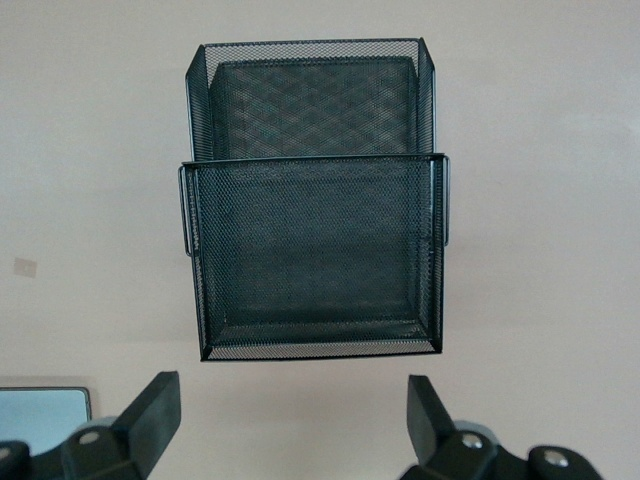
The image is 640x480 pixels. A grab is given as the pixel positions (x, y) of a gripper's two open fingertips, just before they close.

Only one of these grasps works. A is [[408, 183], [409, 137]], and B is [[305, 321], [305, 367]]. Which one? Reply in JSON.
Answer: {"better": "B", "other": "slips"}

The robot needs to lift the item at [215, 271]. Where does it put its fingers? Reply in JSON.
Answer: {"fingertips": [[318, 180], [319, 146]]}

